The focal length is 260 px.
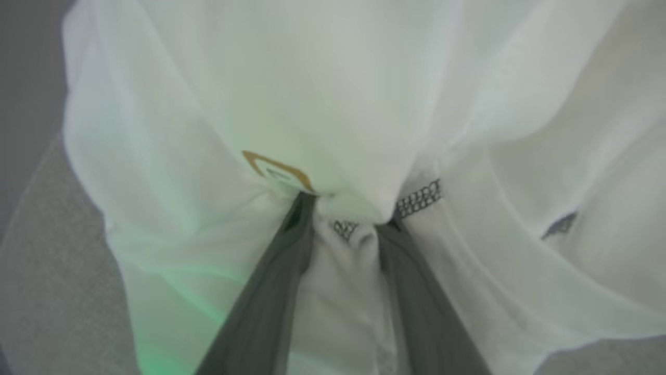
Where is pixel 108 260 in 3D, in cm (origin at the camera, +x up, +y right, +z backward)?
(-3.7, -10.1, -11.0)

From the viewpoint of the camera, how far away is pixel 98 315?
4.40 inches

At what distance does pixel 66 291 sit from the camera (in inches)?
4.53

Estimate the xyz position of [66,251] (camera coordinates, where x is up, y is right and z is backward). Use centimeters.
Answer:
(-3.5, -12.6, -11.4)

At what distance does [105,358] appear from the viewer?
4.45 inches

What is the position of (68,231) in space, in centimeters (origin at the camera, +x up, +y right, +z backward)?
(-2.6, -12.5, -11.4)

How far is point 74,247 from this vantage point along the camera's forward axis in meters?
0.11

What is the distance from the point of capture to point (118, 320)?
0.361 ft

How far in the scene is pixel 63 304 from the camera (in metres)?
0.12

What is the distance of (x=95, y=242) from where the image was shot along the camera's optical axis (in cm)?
11.1

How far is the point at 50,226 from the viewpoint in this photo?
0.384ft

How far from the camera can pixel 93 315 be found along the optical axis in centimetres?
11.2
